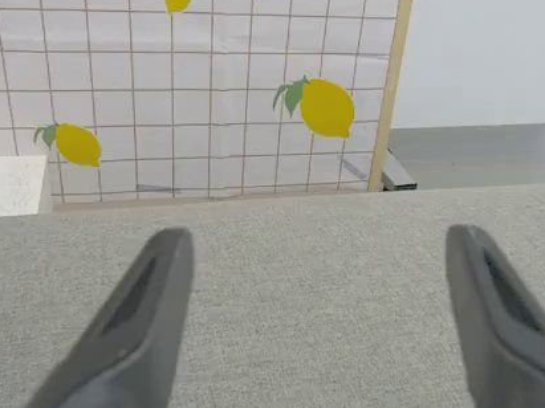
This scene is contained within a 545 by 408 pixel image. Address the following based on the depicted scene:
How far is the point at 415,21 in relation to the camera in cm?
105.5

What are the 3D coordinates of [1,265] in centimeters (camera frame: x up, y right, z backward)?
(-2.9, -13.1, -31.7)

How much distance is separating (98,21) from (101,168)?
0.199 metres

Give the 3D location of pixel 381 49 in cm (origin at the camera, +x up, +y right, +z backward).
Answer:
(21.0, 14.5, -87.0)

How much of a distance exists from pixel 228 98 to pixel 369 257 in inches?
22.07

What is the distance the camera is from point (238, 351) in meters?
0.270

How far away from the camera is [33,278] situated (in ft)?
1.011

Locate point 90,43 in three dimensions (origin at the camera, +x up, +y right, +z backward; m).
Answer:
(0.195, -0.219, -0.783)

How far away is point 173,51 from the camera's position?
2.657 ft

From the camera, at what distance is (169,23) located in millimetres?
791

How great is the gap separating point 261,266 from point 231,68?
1.833 ft

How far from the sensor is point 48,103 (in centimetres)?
81.1

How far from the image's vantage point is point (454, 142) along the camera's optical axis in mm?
1232

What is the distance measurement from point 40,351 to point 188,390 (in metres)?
0.064

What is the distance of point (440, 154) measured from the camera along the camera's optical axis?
1204 mm

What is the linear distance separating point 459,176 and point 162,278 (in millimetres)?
1095

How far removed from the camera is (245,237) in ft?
1.141
